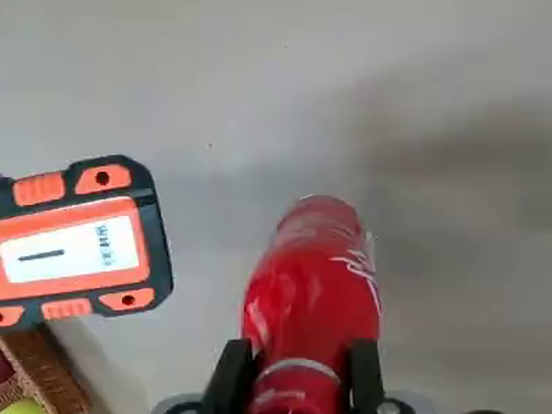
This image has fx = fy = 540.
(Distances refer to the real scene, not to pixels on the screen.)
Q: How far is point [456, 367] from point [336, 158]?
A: around 0.202 m
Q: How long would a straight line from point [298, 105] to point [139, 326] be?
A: around 0.388 m
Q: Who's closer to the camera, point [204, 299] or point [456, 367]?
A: point [456, 367]
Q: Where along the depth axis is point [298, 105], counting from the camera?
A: around 0.479 m
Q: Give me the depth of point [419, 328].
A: around 0.452 m
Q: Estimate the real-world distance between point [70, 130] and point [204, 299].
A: around 0.290 m
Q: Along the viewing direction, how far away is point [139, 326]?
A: around 0.715 m
